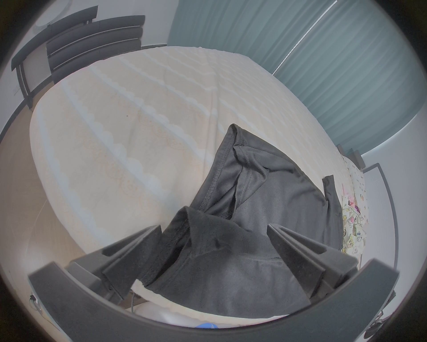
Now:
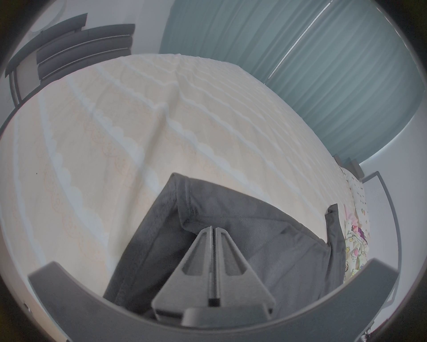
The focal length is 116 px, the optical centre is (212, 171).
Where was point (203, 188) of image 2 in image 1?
[247, 133]
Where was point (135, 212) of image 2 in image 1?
[216, 139]
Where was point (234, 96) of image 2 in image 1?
[251, 86]
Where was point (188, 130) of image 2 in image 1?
[231, 105]
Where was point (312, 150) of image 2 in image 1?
[313, 133]
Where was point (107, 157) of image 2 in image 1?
[191, 112]
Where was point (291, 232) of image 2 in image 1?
[296, 173]
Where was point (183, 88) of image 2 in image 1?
[218, 78]
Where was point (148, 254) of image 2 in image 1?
[227, 158]
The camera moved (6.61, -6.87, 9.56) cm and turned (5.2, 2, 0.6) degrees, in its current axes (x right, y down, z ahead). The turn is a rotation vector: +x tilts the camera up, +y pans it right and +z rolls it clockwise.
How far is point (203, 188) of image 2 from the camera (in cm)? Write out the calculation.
Match in image 1: (247, 133)
Lens distortion: small
Without the rotation = (247, 133) rotated by (-5.2, -2, -0.6) degrees = (241, 144)
Parallax in y = 144 − 188 = -44 px
Pixels from centre = 144 − 171 = -27 px
Depth = (focal length × move down − pixels from centre × move ahead) ÷ parallax = (116 × (-6.87) − (-27) × 9.56) ÷ (-44) = (-796.92 − (-258.12)) ÷ (-44) = -538.8 ÷ (-44) = 12.2 cm
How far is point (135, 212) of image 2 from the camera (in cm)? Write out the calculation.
Match in image 1: (216, 139)
Lens distortion: too large to triangulate
Depth by eye ≈ 8.6 cm
